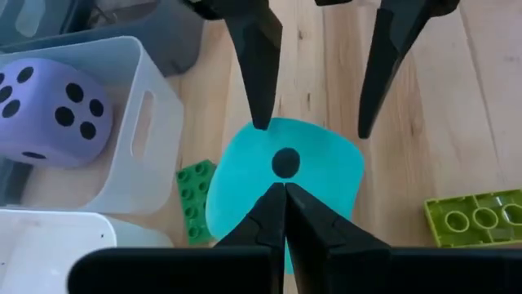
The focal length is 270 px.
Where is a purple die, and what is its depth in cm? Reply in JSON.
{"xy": [55, 103], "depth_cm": 22.1}
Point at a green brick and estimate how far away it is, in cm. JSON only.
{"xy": [194, 175], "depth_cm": 22.3}
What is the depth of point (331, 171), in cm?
14.0
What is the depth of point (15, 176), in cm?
27.7
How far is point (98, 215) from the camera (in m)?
0.158
